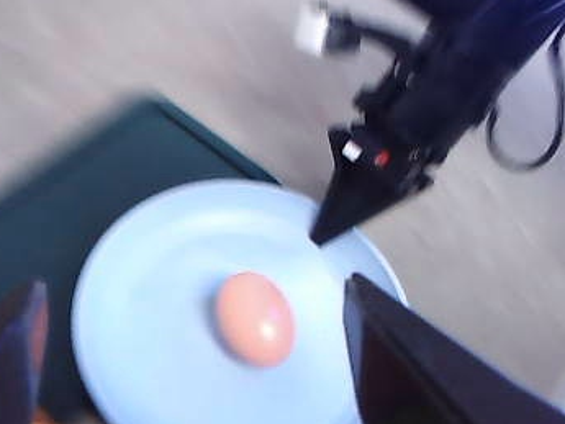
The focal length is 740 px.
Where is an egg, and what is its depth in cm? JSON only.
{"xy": [253, 310], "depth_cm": 46.9}
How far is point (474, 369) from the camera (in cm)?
9.3
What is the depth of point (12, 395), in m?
0.104
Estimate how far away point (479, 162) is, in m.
0.629
